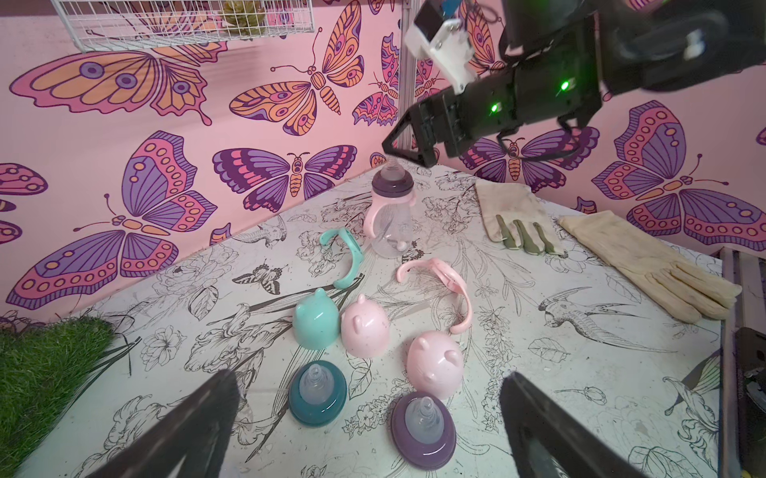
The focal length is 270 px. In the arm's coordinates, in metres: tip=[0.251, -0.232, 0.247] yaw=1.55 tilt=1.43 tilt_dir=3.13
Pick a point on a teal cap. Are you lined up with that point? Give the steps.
Teal cap: at (316, 322)
Where the gripper would land, going straight down: below the picture
Offset right in the picture ≈ -0.079 m
Offset up in the picture ≈ 0.177 m
Picture right, in the arm's axes = (cos(yaw), sin(yaw)) = (cos(1.55), sin(1.55)) = (0.021, 1.000)
Picture up, in the arm's axes = (-sin(yaw), cos(yaw)) = (-1.000, 0.021)
Move = offset right · picture right + offset up · picture up = -0.079 · (0.021, 1.000) + 0.177 · (-1.000, 0.021) = (-0.179, -0.075) m
Target = tip + move = (0.251, -0.232) + (-0.179, -0.075) = (0.072, -0.307) m
Distance to move = √((-0.179)² + (-0.075)²) = 0.194 m
Lined up (within 0.02 m)? 0.194 ≥ 0.02, so no
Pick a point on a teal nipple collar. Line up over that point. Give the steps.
Teal nipple collar: at (318, 392)
Where the gripper would land, going straight down: below the picture
Offset right in the picture ≈ -0.066 m
Offset up in the picture ≈ 0.099 m
Picture right, in the arm's axes = (cos(yaw), sin(yaw)) = (cos(1.55), sin(1.55)) = (0.021, 1.000)
Picture up, in the arm's axes = (-sin(yaw), cos(yaw)) = (-1.000, 0.021)
Move = offset right · picture right + offset up · picture up = -0.066 · (0.021, 1.000) + 0.099 · (-1.000, 0.021) = (-0.100, -0.064) m
Target = tip + move = (0.251, -0.232) + (-0.100, -0.064) = (0.151, -0.296) m
Distance to move = √((-0.100)² + (-0.064)²) = 0.119 m
Lined up before moving (within 0.02 m)? 0.119 ≥ 0.02, so no
